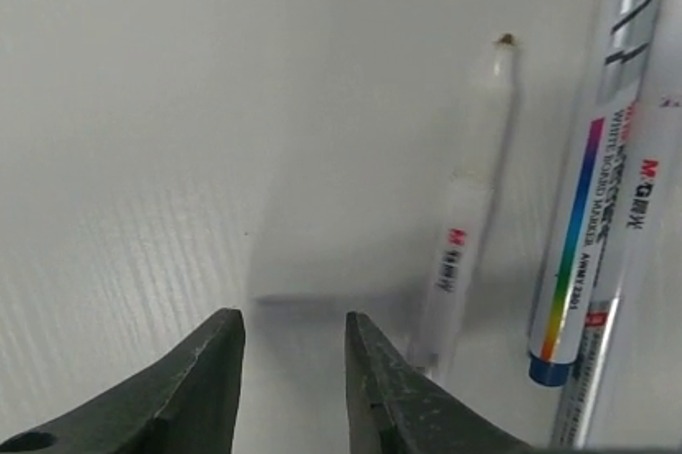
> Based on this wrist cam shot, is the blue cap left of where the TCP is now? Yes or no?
no
